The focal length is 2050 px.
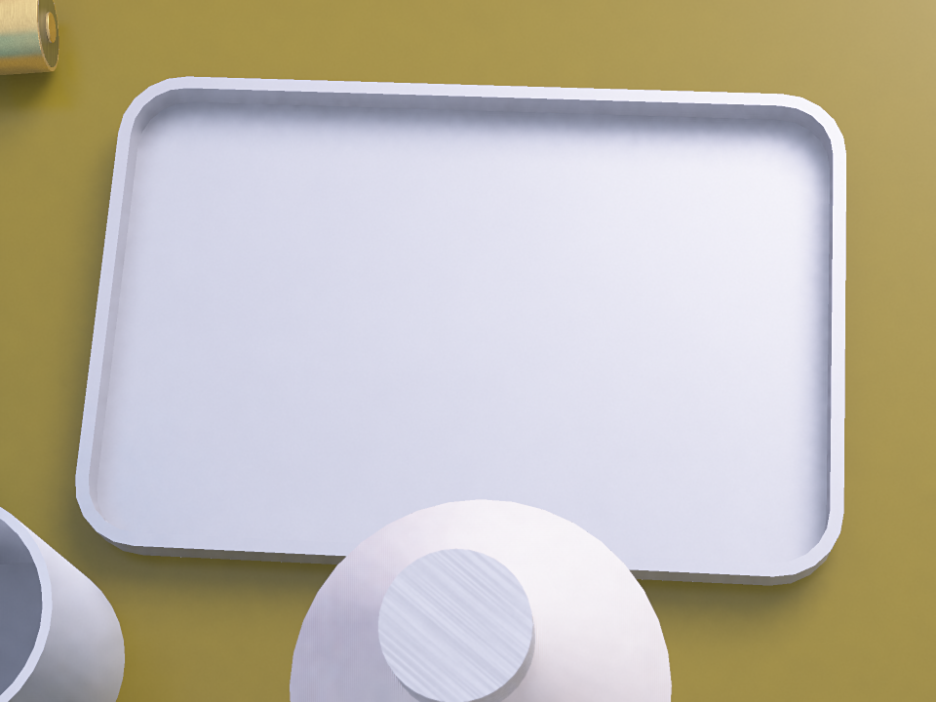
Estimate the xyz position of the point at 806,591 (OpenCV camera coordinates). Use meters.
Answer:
(0.117, 0.083, 0.705)

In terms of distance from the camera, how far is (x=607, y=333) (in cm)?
73.5

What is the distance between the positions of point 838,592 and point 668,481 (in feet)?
0.23

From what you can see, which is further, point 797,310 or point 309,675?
point 797,310

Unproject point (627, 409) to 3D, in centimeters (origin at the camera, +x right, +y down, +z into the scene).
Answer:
(5.7, 2.1, 72.6)

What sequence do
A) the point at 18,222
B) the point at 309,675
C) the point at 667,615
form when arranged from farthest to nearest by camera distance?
the point at 18,222, the point at 667,615, the point at 309,675

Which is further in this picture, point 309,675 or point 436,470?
point 436,470

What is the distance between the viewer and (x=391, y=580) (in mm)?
441

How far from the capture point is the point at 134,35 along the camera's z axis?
2.586ft

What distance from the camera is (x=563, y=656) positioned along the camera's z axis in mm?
426

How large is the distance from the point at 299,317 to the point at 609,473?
0.416 feet

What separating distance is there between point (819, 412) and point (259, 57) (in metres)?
0.25

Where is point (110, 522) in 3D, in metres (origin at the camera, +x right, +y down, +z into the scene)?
(-0.127, 0.061, 0.726)

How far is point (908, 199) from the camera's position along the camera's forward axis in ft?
2.45

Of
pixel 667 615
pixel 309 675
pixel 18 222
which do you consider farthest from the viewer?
pixel 18 222

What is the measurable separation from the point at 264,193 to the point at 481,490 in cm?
14.0

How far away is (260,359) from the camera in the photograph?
2.431ft

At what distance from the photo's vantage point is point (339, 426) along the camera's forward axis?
28.79 inches

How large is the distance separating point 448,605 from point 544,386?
1.107 feet

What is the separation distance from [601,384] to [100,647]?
197 mm

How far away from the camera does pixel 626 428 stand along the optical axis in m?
0.72

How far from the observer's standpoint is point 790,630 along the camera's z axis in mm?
702
